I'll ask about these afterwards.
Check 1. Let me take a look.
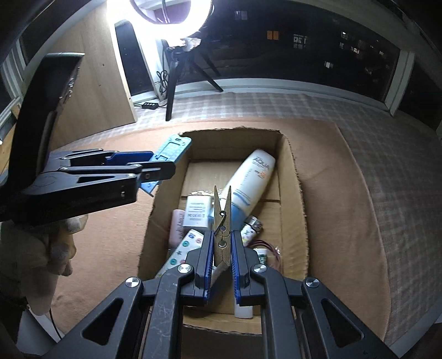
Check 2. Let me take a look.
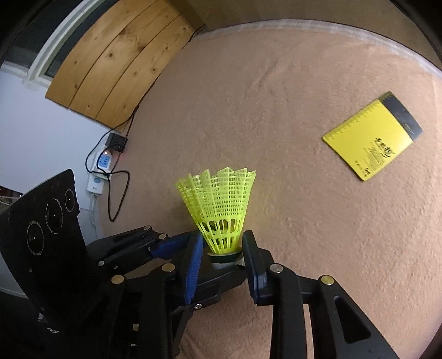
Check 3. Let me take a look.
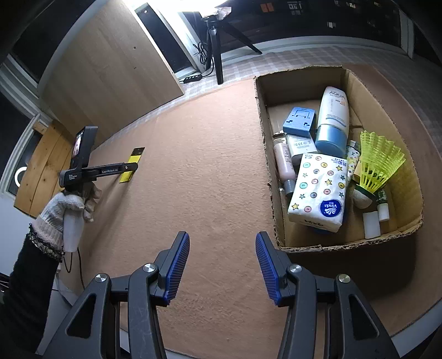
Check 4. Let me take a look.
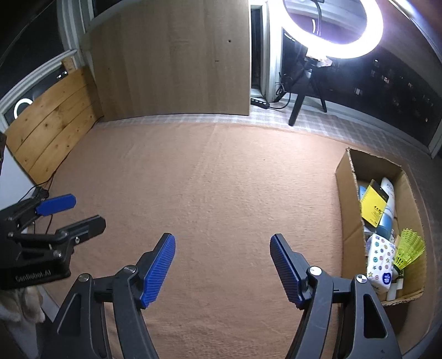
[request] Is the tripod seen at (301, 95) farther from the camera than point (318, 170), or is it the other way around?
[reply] the tripod seen at (301, 95)
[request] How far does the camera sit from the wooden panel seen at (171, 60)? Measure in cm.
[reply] 34.8 cm
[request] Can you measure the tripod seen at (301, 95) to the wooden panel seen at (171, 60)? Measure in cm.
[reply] 35.7 cm
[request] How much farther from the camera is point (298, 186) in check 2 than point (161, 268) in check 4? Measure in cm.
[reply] 3.6 cm
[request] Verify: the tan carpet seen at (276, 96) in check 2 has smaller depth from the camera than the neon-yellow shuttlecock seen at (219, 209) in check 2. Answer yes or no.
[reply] no
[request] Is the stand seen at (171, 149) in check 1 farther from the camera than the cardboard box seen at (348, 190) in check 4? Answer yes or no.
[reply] no
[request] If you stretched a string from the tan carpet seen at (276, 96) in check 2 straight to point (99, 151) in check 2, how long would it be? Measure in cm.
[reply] 44.1 cm
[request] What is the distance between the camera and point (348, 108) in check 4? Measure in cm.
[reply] 42.0 cm
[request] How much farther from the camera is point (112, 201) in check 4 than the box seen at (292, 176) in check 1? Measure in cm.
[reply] 8.7 cm
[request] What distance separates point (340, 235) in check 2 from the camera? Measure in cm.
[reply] 9.7 cm
